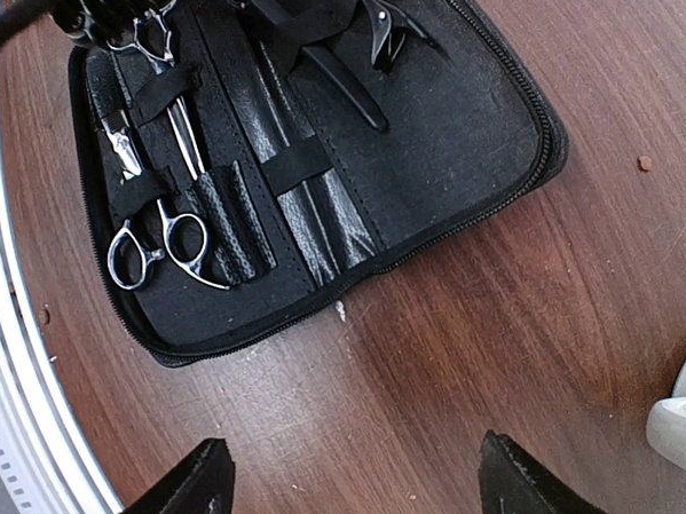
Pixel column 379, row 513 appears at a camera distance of 0.166m.
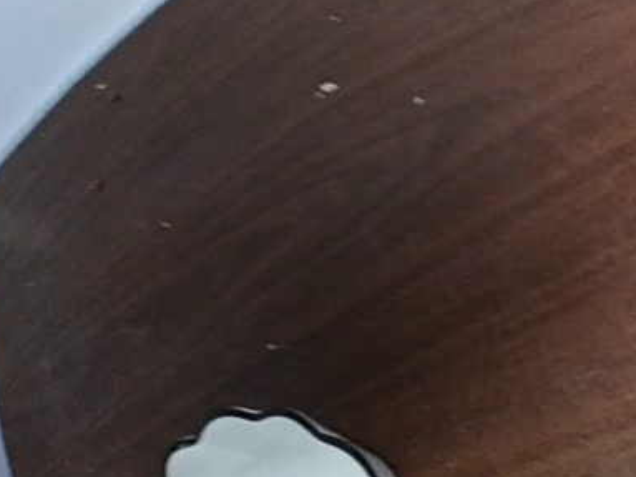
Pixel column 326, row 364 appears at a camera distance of 0.264m.
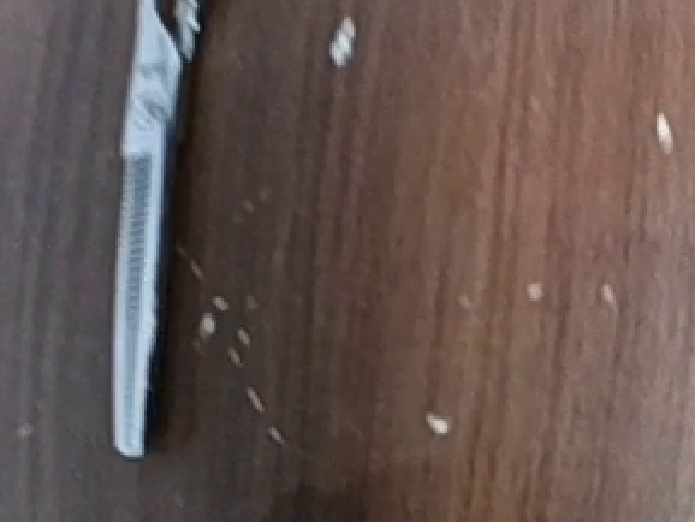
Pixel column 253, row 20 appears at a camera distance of 0.168m.
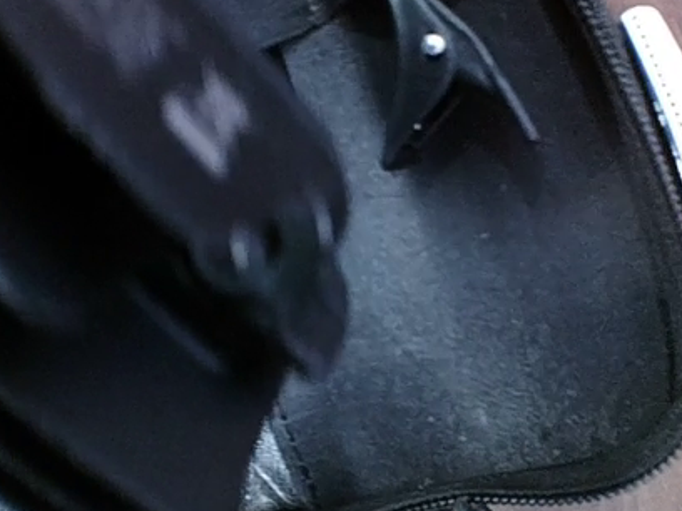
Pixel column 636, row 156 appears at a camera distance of 0.091m.
